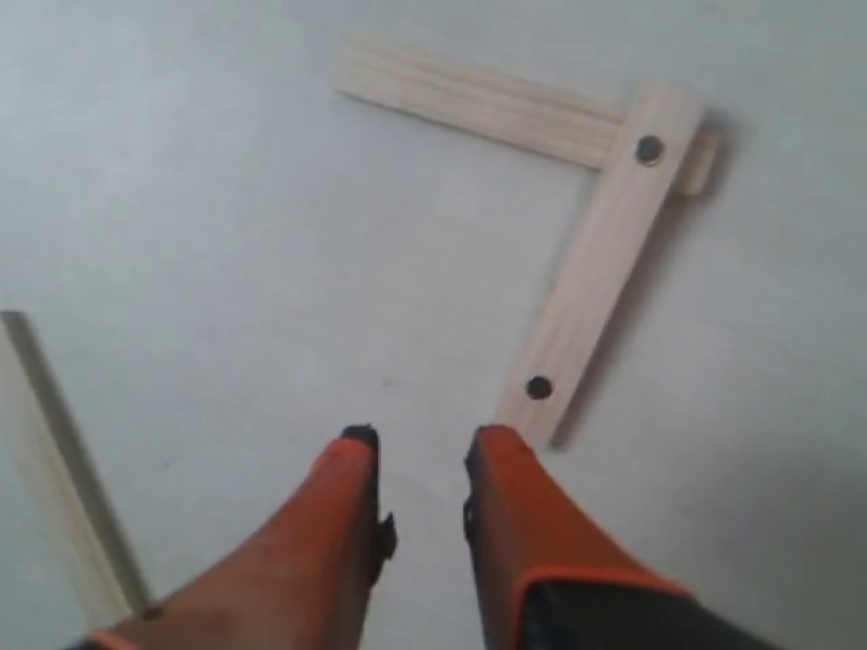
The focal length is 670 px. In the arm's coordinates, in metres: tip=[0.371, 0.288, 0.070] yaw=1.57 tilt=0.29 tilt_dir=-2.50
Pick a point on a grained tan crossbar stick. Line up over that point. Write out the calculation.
Grained tan crossbar stick: at (507, 109)
Spot straight below the gripper: (473, 372)
Error right in the image ~ 0.008 m
Error up in the image ~ 0.076 m
Image right, in the arm's axes = (cos(yaw), sin(yaw)) = (cos(1.57), sin(1.57)) = (0.001, 1.000)
Image up, in the arm's axes = (-sin(yaw), cos(yaw)) = (-1.000, 0.001)
Move = error right * image right + error up * image up = 0.008 * (0.001, 1.000) + 0.076 * (-1.000, 0.001) = (-0.076, 0.008) m
Target = tip + move = (0.371, 0.288) + (-0.076, 0.008) = (0.295, 0.296) m
Distance to move = sqrt((-0.076)**2 + 0.008**2) = 0.076 m
Lined up to begin with (within 0.02 m)? 0.076 >= 0.02, so no
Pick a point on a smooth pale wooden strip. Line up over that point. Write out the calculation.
Smooth pale wooden strip: at (630, 192)
Spot straight below the gripper: (473, 372)
Error right in the image ~ 0.042 m
Error up in the image ~ 0.053 m
Image right, in the arm's axes = (cos(yaw), sin(yaw)) = (cos(1.57), sin(1.57)) = (0.001, 1.000)
Image up, in the arm's axes = (-sin(yaw), cos(yaw)) = (-1.000, 0.001)
Move = error right * image right + error up * image up = 0.042 * (0.001, 1.000) + 0.053 * (-1.000, 0.001) = (-0.053, 0.042) m
Target = tip + move = (0.371, 0.288) + (-0.053, 0.042) = (0.318, 0.330) m
Distance to move = sqrt((-0.053)**2 + 0.042**2) = 0.068 m
Lined up to begin with (within 0.02 m)? 0.068 >= 0.02, so no
